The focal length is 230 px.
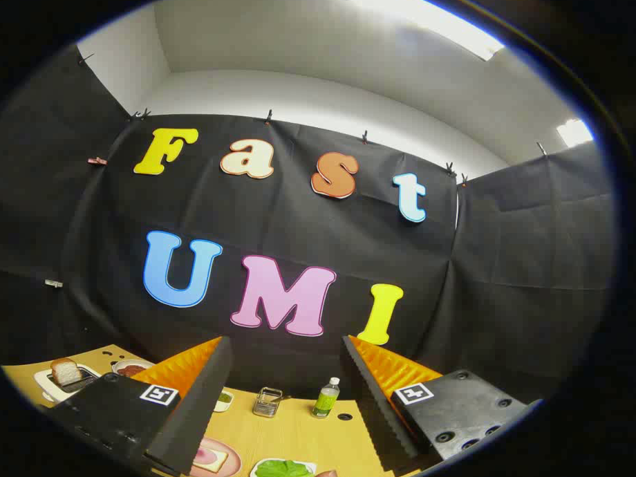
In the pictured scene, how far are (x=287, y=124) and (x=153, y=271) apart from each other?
983mm

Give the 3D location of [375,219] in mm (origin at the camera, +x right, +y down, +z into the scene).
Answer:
(240, -92, 925)

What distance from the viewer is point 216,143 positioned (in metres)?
0.889

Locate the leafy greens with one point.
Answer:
(283,472)

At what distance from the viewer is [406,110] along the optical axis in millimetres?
1508

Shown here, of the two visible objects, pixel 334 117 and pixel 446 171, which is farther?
pixel 334 117

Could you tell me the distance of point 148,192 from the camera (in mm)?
780

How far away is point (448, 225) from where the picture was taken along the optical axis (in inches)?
39.62

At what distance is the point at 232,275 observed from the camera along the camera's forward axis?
0.776m

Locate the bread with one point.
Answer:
(213, 459)

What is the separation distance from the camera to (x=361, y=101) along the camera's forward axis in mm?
1418

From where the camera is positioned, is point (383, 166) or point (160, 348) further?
point (383, 166)

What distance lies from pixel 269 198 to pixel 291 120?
726 millimetres

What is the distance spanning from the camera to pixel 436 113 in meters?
1.557

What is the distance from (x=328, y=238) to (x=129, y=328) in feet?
3.196

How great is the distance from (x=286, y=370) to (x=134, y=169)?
126.0 cm

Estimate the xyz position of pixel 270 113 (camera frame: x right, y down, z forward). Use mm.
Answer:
(-228, -776, 1022)

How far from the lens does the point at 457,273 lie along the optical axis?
91.8cm

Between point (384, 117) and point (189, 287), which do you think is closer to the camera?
point (189, 287)
